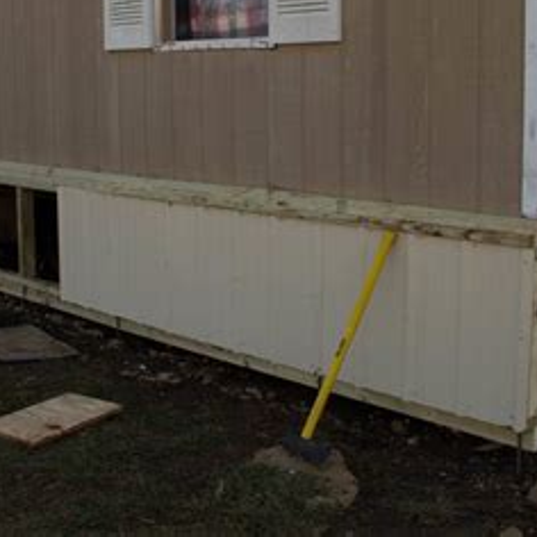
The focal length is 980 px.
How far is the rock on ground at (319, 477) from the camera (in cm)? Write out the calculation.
Edges: (252, 465), (351, 472)
True span ≈ 33.4 cm
Span in the image = √((351 − 252)² + (472 − 465)²) = 99 px
Distance from the camera = focal length × true span ÷ span in the image = 980 × 33.4 ÷ 99 = 330.6 cm
